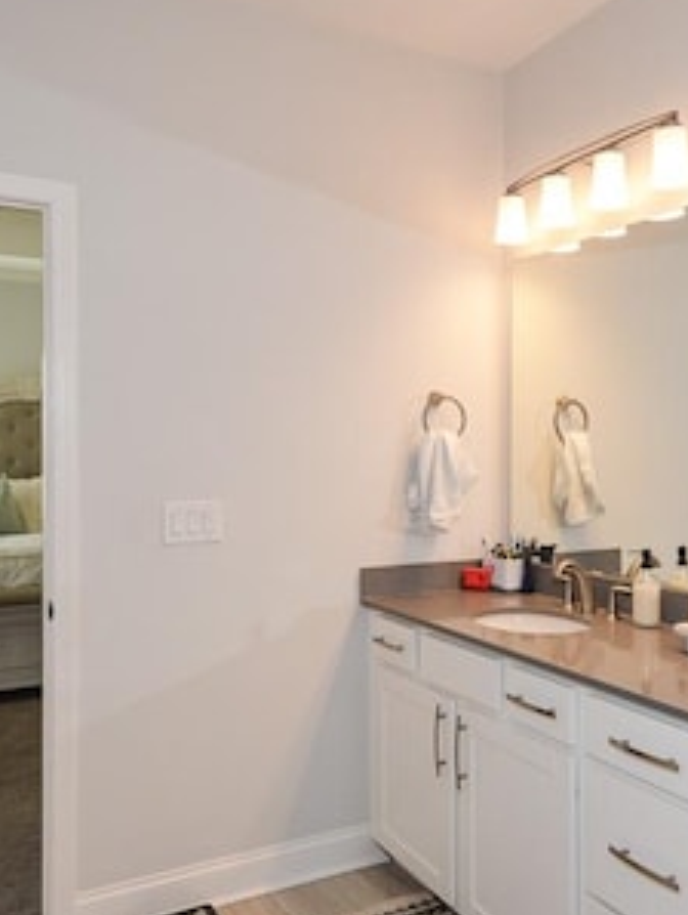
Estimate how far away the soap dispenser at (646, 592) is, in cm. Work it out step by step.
Edge pixels: (646, 548), (646, 627)
Real span: about 22.3 cm
Span in the image = 627 - 548 = 79 px
Focal length: about 890 px
Depth = focal length * real span / span in the image = 890 * 22.3 / 79 = 251.2 cm
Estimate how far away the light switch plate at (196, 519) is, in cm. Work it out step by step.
Edge pixels: (162, 521), (224, 521)
Real span: about 18.4 cm
Span in the image = 224 - 162 = 62 px
Depth = focal length * real span / span in the image = 890 * 18.4 / 62 = 264.1 cm
